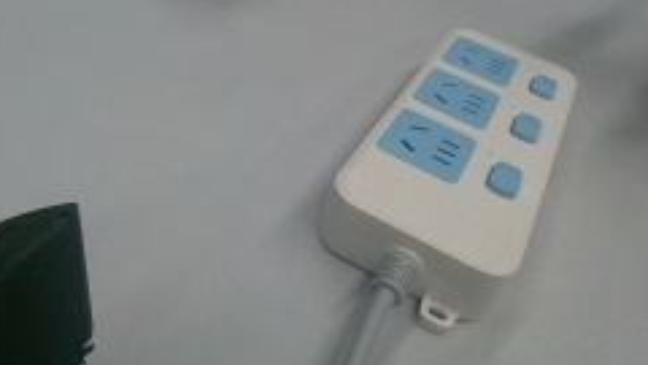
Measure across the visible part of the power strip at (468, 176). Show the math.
Real size ≈ 7.4 cm
Opposite edges: (386, 112), (530, 225)
Size in pixels = √((530 − 386)² + (225 − 112)²) = 183 px
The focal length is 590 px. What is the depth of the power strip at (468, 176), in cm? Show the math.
Distance from the camera = focal length × real size / size in pixels = 590 × 7.4 / 183 = 23.9 cm
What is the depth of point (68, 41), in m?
0.292
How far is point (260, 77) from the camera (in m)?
0.301
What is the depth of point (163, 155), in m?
0.247
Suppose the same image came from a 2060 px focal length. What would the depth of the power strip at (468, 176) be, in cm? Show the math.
Distance from the camera = focal length × real size / size in pixels = 2060 × 7.4 / 183 = 83.3 cm
